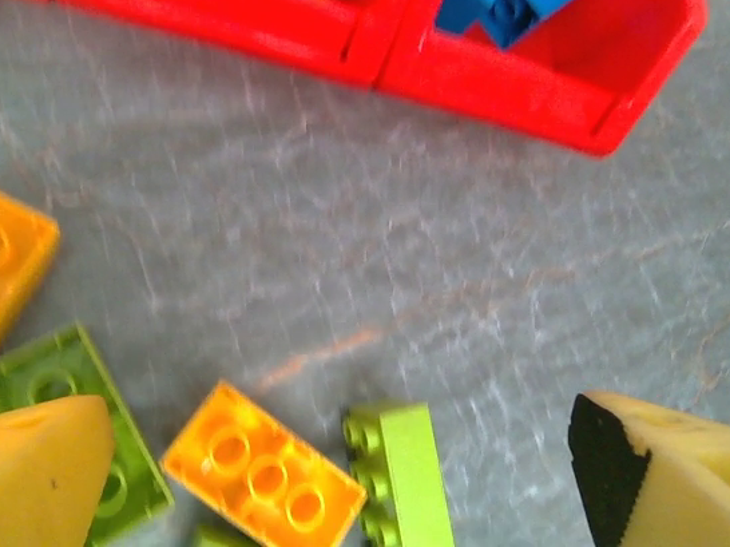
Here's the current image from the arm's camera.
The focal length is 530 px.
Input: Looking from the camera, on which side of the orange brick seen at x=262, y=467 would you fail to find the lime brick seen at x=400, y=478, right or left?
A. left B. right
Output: A. left
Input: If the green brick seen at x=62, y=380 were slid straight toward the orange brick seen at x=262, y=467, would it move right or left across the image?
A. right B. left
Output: A. right
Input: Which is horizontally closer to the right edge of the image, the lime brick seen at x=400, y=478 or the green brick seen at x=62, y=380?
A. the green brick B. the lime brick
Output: B. the lime brick
